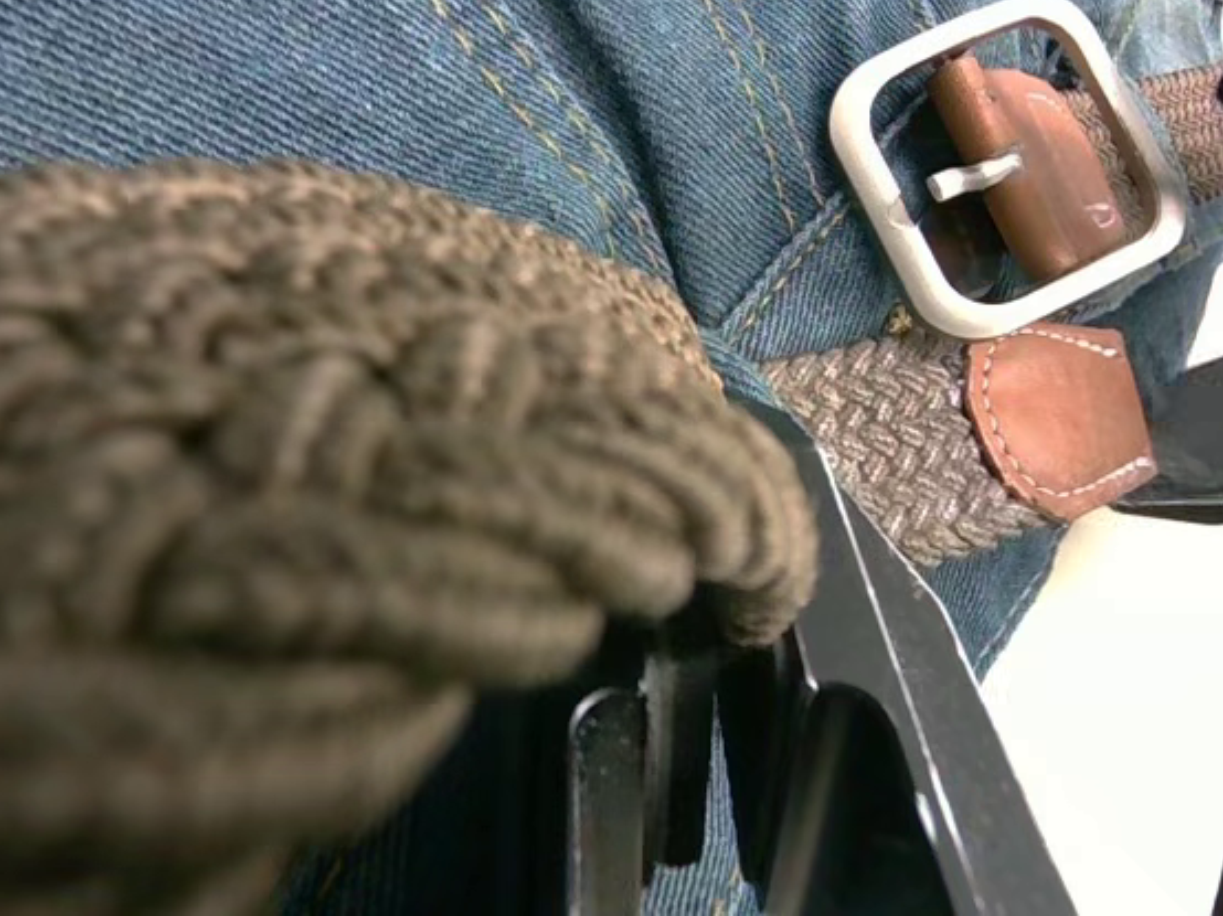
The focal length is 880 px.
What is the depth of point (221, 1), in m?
0.074
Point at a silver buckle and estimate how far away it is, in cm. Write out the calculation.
Position in the image: (963, 318)
Edges: (937, 27), (1074, 301)
Size in pixels = √((1074 − 937)² + (301 − 27)²) = 306 px
Physical size ≈ 4.1 cm
Depth = focal length × physical size / size in pixels = 880 × 4.1 / 306 = 11.8 cm
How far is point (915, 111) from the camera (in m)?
0.117
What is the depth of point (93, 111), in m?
0.074
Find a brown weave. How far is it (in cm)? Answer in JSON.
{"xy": [301, 458], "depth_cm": 5.4}
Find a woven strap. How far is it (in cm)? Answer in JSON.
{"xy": [879, 398], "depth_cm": 11.1}
